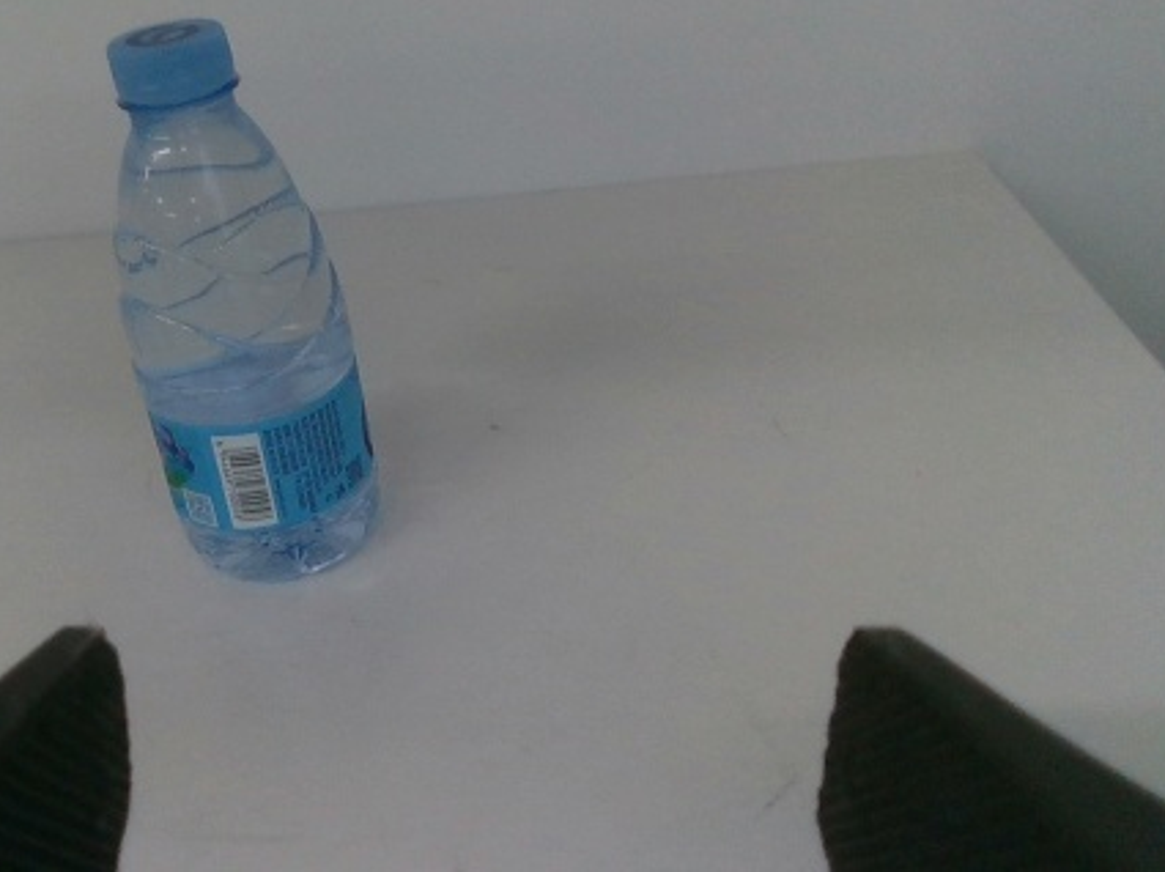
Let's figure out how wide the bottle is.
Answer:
6.1 centimetres
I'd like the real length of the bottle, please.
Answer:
16.9 centimetres
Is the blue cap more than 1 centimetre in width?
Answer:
yes
